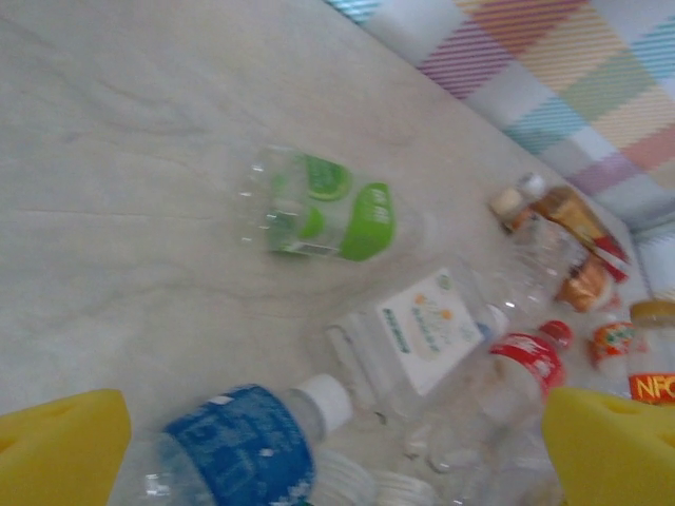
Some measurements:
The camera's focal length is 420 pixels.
**Question:** If you slide a card upward over the picture from the bottom, which of the green-label bottle near x=327, y=206 or the white-label bottle near x=427, y=327 disappears sooner?
**Answer:** the white-label bottle

**Question:** If this image were rotated 180 degrees, which side of the gripper would the white-label bottle near x=427, y=327 be on, right or left?
**Answer:** left

**Question:** Which way would a fan aimed from the blue-label bottle near x=237, y=443 at the red-label bottle near x=527, y=358 push the air, left or right as seen by the camera?
**Answer:** right

**Question:** From the camera's perspective, is 'to the right of the green-label bottle near x=327, y=206' a wrong description of where the red-label bottle near x=527, y=358 is?
**Answer:** no

**Question:** Viewed from the camera, which direction does the blue-label bottle near x=237, y=443 move if it trades places with the white-label bottle near x=427, y=327: right or left?
**Answer:** right

